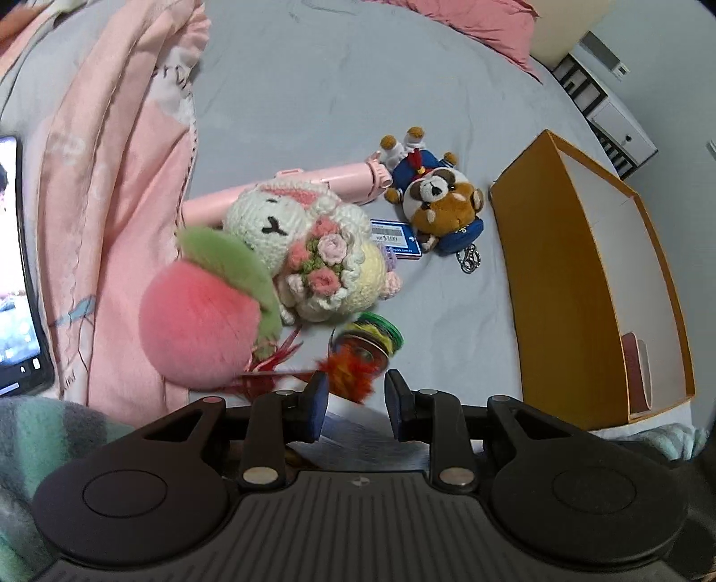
what depth is the point at (542, 271) at
Close to 26.2 cm.
Locate a fluffy pink peach toy and estimate the distance from the camera (cm). If it isn't there, say "NOT_FOUND".
(202, 323), 14.6 cm
Along the viewing direction, how far away is the point at (449, 29)?
The camera is 66.0 cm from the point at (449, 29).
At which pixel can you see a pink stick, and how far away, in cm? If it isn't there, say "NOT_FOUND".
(322, 184), 23.1 cm
The grey bed sheet at (336, 90) closer than 50 cm to the lens? Return a boolean. If it isn't there, say "NOT_FOUND".
True
Is the camera more than 36 cm away from the small brown plush animal? Return a boolean. If it isn't there, say "NOT_FOUND".
False
